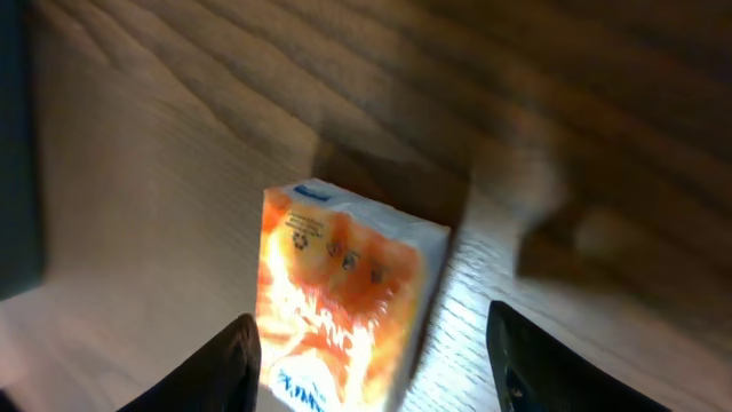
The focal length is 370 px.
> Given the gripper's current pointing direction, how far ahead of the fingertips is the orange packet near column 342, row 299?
7 mm
